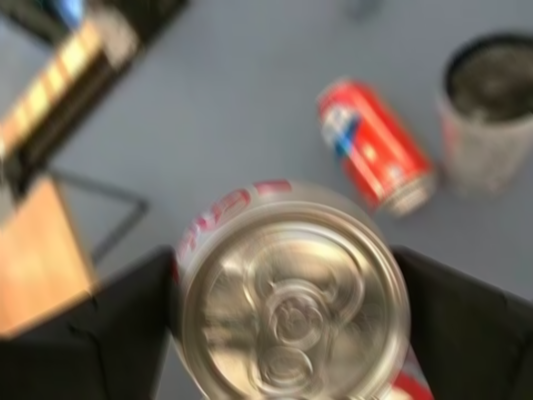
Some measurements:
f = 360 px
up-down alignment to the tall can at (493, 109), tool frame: 0.038 meters up
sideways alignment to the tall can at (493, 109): 0.116 meters right
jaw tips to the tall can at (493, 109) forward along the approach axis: 0.095 meters
